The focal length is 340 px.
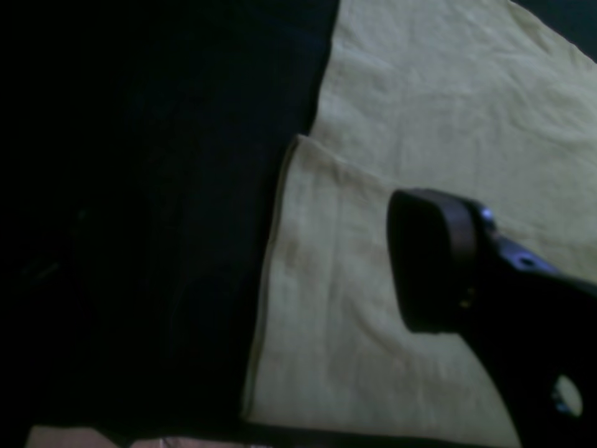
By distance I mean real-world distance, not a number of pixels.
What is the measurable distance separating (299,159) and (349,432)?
0.15m

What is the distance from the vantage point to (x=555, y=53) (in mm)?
306

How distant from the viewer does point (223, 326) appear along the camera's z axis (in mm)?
171

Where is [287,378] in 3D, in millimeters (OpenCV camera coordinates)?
(-6, 81, 176)

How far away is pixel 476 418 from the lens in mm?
210

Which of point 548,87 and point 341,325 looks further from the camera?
point 548,87

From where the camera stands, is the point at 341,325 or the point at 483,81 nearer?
the point at 341,325

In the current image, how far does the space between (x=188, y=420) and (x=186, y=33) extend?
20.6cm

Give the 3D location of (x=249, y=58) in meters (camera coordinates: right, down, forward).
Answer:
(-0.029, -0.097, 0.198)

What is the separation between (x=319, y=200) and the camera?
0.653 ft

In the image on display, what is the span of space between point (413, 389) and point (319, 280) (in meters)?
0.09

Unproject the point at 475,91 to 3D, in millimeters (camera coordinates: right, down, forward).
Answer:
(129, -97, 258)

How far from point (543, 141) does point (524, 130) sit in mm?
22

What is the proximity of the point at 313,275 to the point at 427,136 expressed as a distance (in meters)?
0.13

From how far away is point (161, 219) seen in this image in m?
0.17

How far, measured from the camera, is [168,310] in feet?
0.54

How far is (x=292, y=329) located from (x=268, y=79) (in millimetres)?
144

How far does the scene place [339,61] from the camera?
0.717ft

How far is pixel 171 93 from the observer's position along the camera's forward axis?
0.18 m

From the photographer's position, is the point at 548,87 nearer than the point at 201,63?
No

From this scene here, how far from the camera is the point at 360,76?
22.2cm
